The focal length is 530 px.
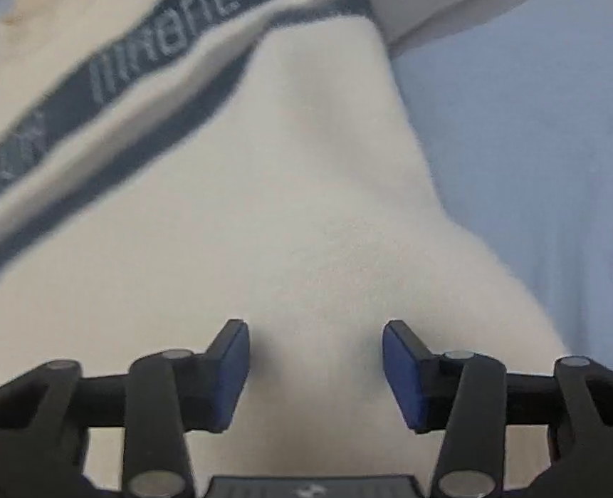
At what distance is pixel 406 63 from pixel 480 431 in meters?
0.252

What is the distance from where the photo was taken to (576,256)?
0.194 meters

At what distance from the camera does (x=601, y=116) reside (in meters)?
0.218

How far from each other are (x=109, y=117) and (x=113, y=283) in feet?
0.471

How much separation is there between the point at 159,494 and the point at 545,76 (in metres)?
0.260

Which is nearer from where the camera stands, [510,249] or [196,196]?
[510,249]

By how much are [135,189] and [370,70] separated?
146 millimetres

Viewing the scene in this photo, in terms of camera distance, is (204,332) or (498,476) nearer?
(498,476)

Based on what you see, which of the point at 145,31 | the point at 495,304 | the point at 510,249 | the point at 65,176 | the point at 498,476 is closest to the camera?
the point at 498,476

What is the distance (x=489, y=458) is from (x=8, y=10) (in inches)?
33.01

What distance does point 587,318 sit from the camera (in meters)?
0.181

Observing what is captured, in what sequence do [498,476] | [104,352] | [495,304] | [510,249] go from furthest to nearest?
[104,352] > [510,249] > [495,304] > [498,476]

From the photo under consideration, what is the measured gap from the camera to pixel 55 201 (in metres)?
0.328

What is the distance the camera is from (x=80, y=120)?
1.191 ft

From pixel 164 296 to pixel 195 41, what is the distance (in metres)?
0.196

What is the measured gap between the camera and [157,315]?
9.30 inches

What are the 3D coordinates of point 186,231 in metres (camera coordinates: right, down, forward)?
(-0.058, -0.008, 0.251)

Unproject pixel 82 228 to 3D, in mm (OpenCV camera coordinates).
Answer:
(-136, -11, 299)

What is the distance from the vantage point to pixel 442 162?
0.243 metres

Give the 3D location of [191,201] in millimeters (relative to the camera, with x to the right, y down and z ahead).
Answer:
(-58, -23, 259)

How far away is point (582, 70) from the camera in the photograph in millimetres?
234

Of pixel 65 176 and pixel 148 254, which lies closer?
pixel 148 254

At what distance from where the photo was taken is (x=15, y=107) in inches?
17.04
